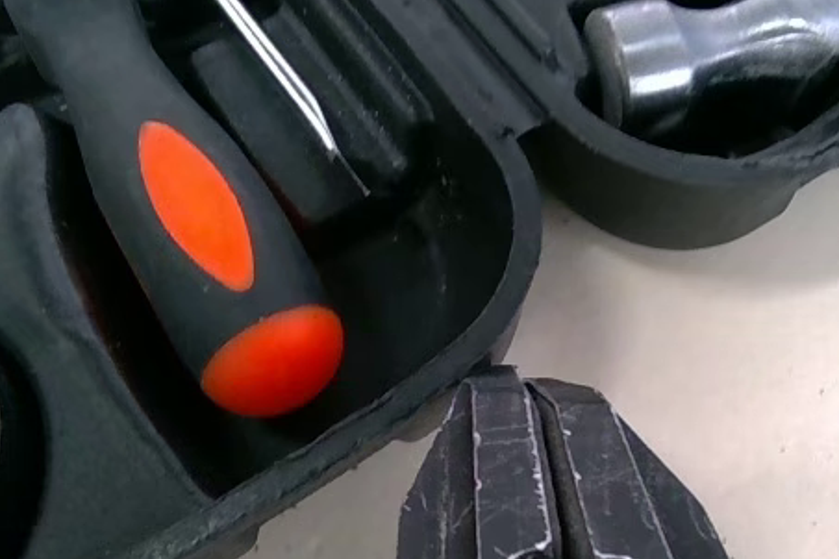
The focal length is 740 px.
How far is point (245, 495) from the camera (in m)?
0.09
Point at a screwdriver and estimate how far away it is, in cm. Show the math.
Location: (215, 256)
Endpoints: (98, 204), (225, 135)
Size in pixels = √((225 − 98)² + (204 − 135)²) = 145 px
Physical size ≈ 2.3 cm
Depth = focal length × physical size ÷ size in pixels = 740 × 2.3 ÷ 145 = 11.7 cm
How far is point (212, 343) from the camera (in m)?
0.11
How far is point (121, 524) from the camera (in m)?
0.10
